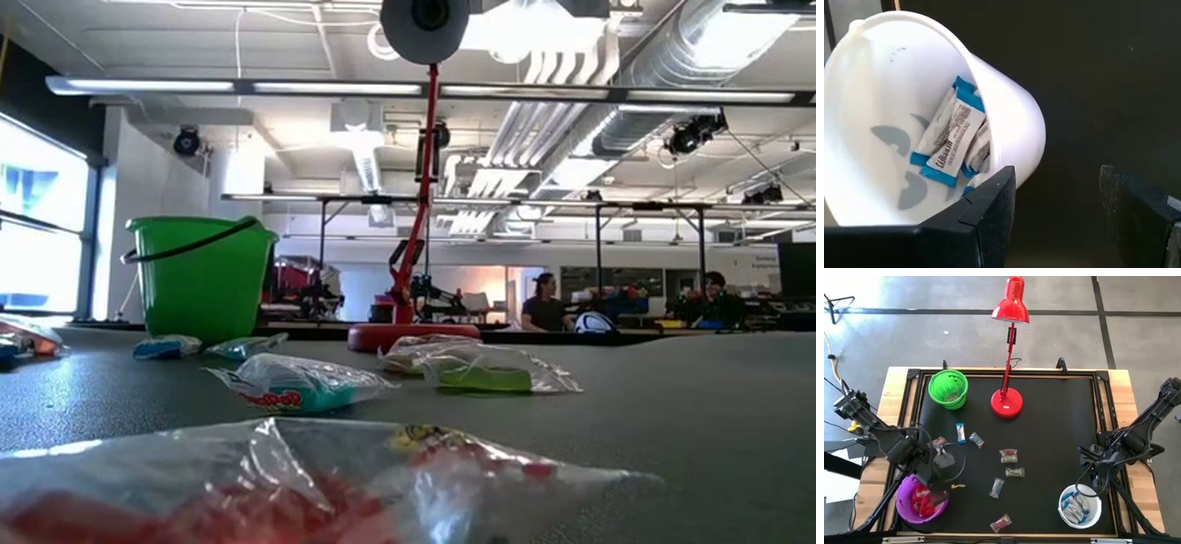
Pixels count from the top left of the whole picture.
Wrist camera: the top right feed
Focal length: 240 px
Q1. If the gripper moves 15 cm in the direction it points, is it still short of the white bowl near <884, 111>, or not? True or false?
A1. false

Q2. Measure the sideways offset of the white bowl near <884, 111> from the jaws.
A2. left by 12.9 cm

